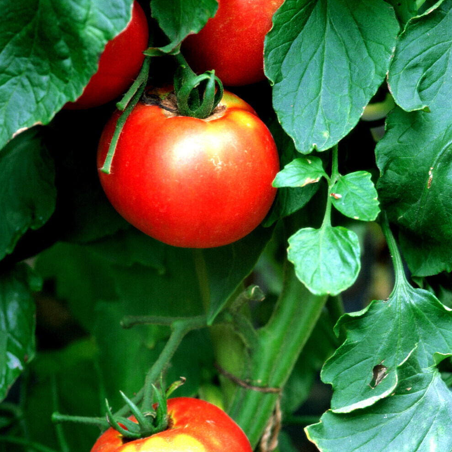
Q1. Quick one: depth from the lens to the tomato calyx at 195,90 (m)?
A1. approximately 0.380 m

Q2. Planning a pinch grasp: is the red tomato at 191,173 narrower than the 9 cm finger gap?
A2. yep

